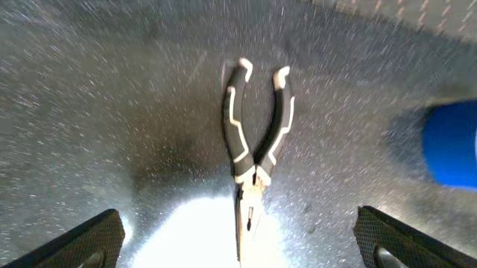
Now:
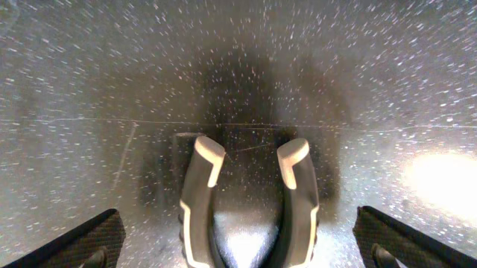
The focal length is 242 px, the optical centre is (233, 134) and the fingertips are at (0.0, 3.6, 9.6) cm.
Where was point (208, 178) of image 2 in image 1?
[245, 76]
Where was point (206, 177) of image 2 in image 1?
[244, 74]
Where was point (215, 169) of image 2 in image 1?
[249, 71]
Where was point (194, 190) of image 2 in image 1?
[237, 81]
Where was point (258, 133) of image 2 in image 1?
[264, 68]
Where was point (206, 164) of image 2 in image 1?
[245, 68]
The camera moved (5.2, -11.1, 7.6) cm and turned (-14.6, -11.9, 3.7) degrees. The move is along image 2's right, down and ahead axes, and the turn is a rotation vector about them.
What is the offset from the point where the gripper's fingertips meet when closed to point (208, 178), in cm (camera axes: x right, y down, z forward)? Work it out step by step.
In image 1: (245, 76)
Lens distortion: small
Corrected for the turn = (245, 76) rotated by (14.6, 11.9, -3.7) degrees = (294, -1)
Shift in y = -1 - 178 = -179 px
Pixels from centre = -1 - 134 = -135 px
Depth = (focal length · move down - pixels from centre · move ahead) / shift = (242 · (-11.1) - (-135) · 7.6) / (-179) = (-2686.2 - (-1026)) / (-179) = -1660.2 / (-179) = 9.3 cm
Right of the camera = (x - centre x) · depth / focal length = (208 - 233) · 9.3 / 242 = -1.0 cm
Down from the camera = (y - centre y) · depth / focal length = (178 - 134) · 9.3 / 242 = 1.7 cm
Offset = (right, down, depth) - fingertips = (-1.0, 1.7, 9.3) - (0.0, 3.6, 9.6) = (-1.0, -1.9, -0.3) cm
If I closed now, would that point be between the fingertips? no
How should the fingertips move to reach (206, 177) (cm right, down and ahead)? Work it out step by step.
In image 1: (244, 74)
Lens distortion: small
Corrected for the turn = (244, 74) rotated by (14.6, 11.9, -3.7) degrees = (293, -3)
Shift in y = -3 - 177 = -180 px
Pixels from centre = -3 - 134 = -137 px
Depth = (focal length · move down - pixels from centre · move ahead) / shift = (242 · (-11.1) - (-137) · 7.6) / (-180) = (-2686.2 - (-1041.2)) / (-180) = -1645 / (-180) = 9.1 cm
Right of the camera = (x - centre x) · depth / focal length = (206 - 233) · 9.1 / 242 = -1.0 cm
Down from the camera = (y - centre y) · depth / focal length = (177 - 134) · 9.1 / 242 = 1.6 cm
Offset = (right, down, depth) - fingertips = (-1.0, 1.6, 9.1) - (0.0, 3.6, 9.6) = (-1.0, -2.0, -0.5) cm
If I closed now, would that point be between the fingertips? no
